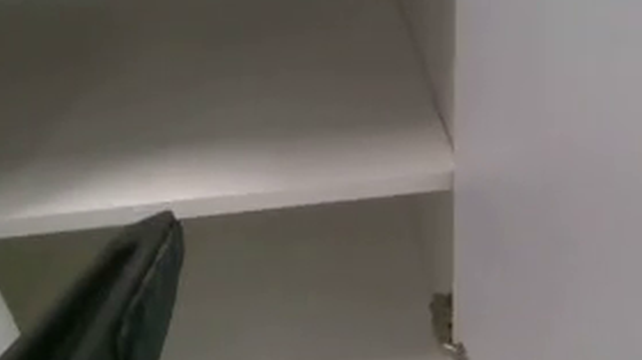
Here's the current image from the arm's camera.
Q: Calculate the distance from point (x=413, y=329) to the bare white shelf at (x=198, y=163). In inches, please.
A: They're about 12in apart.
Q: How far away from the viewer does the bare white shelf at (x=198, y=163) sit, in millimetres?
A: Around 597mm.
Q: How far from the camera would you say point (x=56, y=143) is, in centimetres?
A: I'd estimate 65cm.
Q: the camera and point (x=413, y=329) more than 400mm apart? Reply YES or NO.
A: YES
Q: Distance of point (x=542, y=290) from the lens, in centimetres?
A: Depth: 43cm.
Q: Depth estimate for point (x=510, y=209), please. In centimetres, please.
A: Roughly 47cm.
